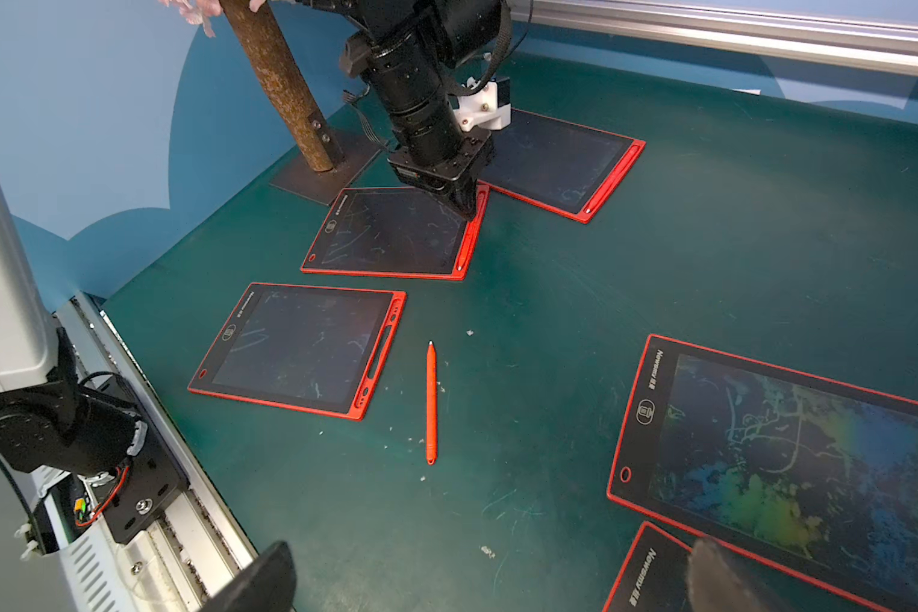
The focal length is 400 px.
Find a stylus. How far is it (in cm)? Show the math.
Location: (430, 355)
Opposite edges: (431, 341), (431, 464)
Size in pixels = 464 - 341 = 123 px
Actual size ≈ 11.7 cm
Distance = focal length · actual size / size in pixels = 400 · 11.7 / 123 = 38.0 cm
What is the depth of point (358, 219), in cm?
54.8
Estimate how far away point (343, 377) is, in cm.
42.2
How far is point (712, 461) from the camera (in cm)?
31.5
